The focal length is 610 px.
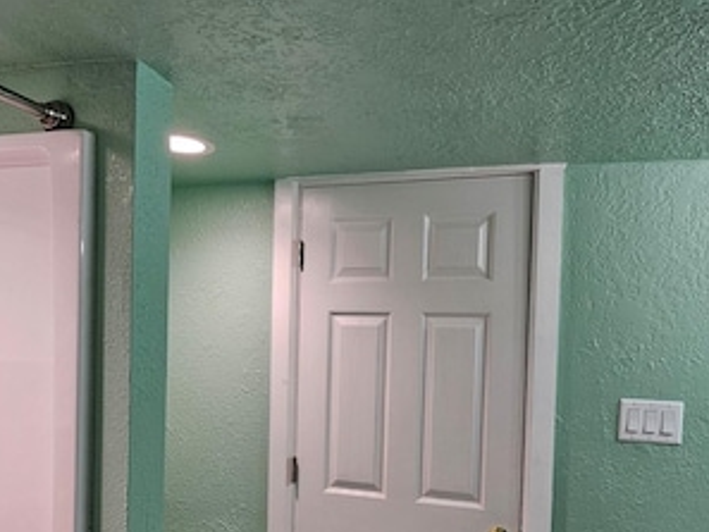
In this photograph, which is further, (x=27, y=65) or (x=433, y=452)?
(x=433, y=452)

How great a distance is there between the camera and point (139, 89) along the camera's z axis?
123cm

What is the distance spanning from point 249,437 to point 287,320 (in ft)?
1.43

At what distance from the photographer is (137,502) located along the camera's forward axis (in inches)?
44.0

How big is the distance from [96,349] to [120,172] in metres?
0.34

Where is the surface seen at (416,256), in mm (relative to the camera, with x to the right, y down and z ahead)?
(203, -13, 1960)

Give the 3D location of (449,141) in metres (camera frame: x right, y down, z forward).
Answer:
(0.26, -0.32, 1.70)

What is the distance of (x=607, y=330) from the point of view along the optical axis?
1744 millimetres

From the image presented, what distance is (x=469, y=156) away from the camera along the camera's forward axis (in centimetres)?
182

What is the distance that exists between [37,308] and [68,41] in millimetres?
489

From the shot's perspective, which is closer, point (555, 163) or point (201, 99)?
point (201, 99)

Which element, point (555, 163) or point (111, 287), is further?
point (555, 163)

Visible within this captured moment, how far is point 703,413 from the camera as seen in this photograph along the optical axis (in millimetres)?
1631

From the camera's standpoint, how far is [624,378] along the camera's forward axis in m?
1.71

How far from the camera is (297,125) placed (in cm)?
161

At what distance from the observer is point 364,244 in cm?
202

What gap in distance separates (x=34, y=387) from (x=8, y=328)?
5.2 inches

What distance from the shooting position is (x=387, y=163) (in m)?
1.93

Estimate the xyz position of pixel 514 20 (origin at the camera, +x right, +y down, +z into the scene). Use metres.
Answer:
(0.26, -0.39, 1.06)

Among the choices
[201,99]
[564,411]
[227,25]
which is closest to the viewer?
[227,25]

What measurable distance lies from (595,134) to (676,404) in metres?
0.78

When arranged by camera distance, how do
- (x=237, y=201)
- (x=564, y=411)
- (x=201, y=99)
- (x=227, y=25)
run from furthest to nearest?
(x=237, y=201) > (x=564, y=411) > (x=201, y=99) > (x=227, y=25)

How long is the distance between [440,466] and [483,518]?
21cm
